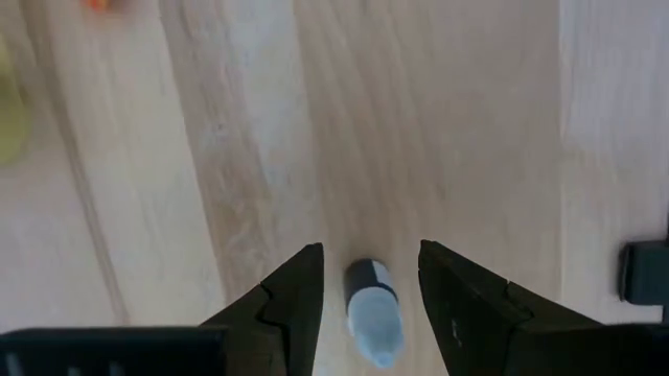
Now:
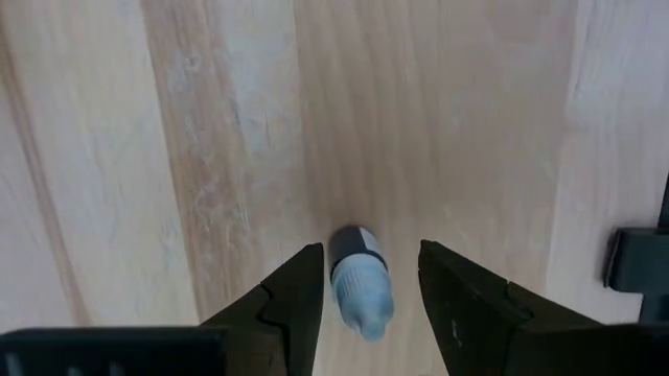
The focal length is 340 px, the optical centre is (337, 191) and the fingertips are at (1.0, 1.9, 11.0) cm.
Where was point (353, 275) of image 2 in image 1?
[365, 307]
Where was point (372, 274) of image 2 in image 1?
[383, 306]
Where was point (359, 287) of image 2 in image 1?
[371, 319]
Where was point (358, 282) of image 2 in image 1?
[370, 314]
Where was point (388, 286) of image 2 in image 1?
[397, 317]
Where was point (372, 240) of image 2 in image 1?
[384, 272]
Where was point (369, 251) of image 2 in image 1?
[381, 284]
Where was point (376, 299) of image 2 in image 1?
[387, 329]
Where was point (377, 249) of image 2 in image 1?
[389, 280]
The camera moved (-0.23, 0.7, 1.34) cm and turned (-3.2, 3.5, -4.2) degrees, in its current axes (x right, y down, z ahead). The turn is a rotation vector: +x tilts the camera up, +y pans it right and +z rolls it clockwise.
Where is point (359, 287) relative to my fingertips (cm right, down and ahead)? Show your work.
Match in image 1: (371, 319)
Lens distortion: small, but the point shifts too little to triangulate reliably
Estimated depth ~ 9.5 cm
Right of the camera = (x - centre x) * depth / focal length = (359 - 337) * 9.5 / 340 = 0.6 cm
Down from the camera = (y - centre y) * depth / focal length = (287 - 191) * 9.5 / 340 = 2.7 cm
From the fingertips = (right, down, depth) - fingertips = (0.6, 2.7, 9.5) - (1.0, 1.9, 11.0) = (-0.4, 0.8, -1.5) cm
Would closing now pinch that exact spot? yes
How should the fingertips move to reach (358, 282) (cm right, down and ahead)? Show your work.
Match in image 1: (370, 314)
Lens distortion: small, but the point shifts too little to triangulate reliably
Estimated depth ~ 9.7 cm
Right of the camera = (x - centre x) * depth / focal length = (358 - 337) * 9.7 / 340 = 0.6 cm
Down from the camera = (y - centre y) * depth / focal length = (282 - 191) * 9.7 / 340 = 2.6 cm
From the fingertips = (right, down, depth) - fingertips = (0.6, 2.6, 9.7) - (1.0, 1.9, 11.0) = (-0.4, 0.7, -1.3) cm
Would closing now pinch that exact spot? yes
